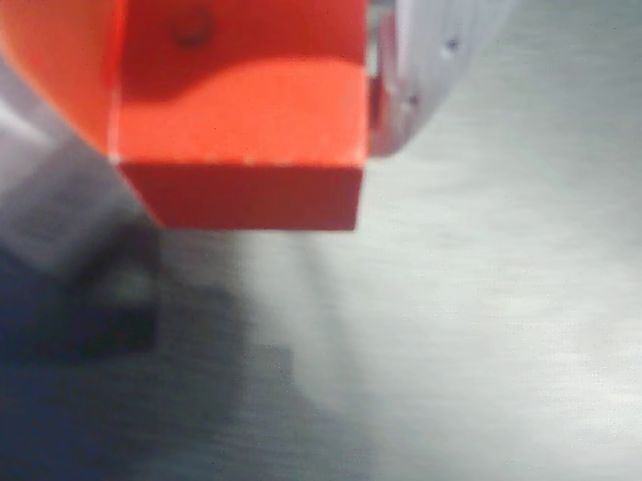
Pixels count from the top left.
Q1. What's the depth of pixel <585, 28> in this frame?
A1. I'd say 11.6 cm.

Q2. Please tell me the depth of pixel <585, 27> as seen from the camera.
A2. Roughly 11.6 cm.

